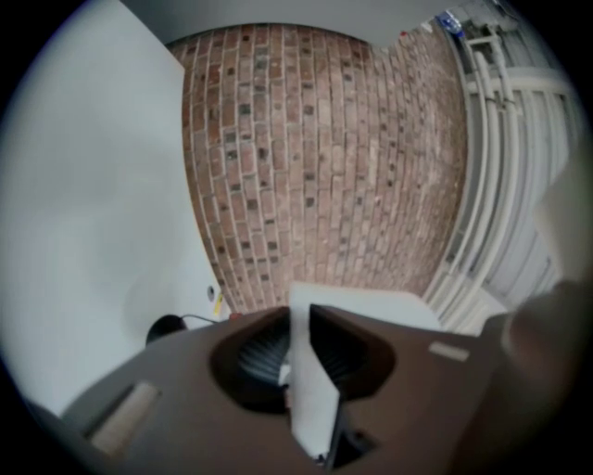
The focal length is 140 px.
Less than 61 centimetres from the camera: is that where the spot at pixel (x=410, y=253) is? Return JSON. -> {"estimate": false}
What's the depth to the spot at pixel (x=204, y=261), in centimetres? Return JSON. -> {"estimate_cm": 40.5}
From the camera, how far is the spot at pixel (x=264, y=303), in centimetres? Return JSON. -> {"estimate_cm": 76.0}
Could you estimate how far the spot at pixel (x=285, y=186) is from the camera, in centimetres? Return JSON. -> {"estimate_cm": 51.9}
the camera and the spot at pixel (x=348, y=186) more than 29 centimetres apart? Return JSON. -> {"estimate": true}
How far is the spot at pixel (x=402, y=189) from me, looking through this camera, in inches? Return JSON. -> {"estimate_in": 24.0}
